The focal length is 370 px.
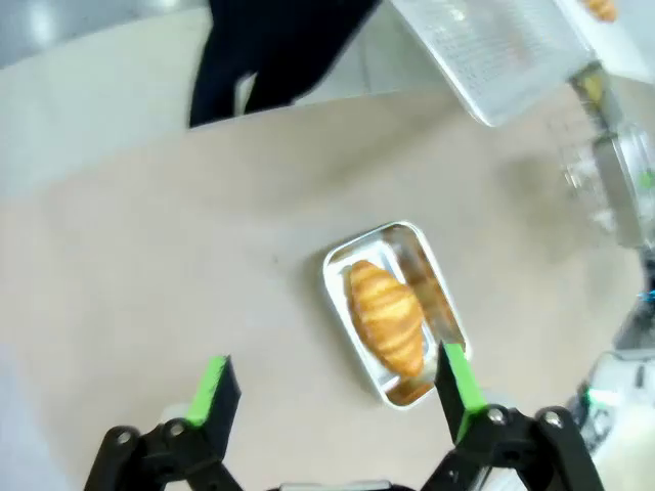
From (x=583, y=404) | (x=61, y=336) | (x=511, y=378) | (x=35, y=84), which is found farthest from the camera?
(x=35, y=84)

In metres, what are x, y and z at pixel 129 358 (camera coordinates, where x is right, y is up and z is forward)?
(-0.195, -0.106, 0.321)

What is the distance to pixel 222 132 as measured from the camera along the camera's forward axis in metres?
0.398

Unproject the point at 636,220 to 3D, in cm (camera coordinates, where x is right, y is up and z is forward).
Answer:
(41.9, 4.1, 37.9)

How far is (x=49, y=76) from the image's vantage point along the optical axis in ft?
3.627

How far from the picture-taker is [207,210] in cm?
37.8

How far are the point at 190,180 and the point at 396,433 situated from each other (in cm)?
37.5

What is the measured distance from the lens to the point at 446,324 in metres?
0.406

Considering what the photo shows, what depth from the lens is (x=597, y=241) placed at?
2.114ft

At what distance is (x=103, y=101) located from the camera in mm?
1172

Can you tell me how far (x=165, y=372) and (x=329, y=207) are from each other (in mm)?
256

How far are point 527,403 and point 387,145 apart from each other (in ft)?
1.465

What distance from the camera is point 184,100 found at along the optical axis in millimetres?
1287

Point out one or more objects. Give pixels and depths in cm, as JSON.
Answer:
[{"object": "croissant", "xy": [387, 315], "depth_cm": 38.5}]

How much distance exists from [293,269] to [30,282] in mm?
288

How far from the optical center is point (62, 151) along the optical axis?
109.2cm

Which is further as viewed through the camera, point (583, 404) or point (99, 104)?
point (99, 104)

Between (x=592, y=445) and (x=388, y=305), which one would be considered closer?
(x=388, y=305)
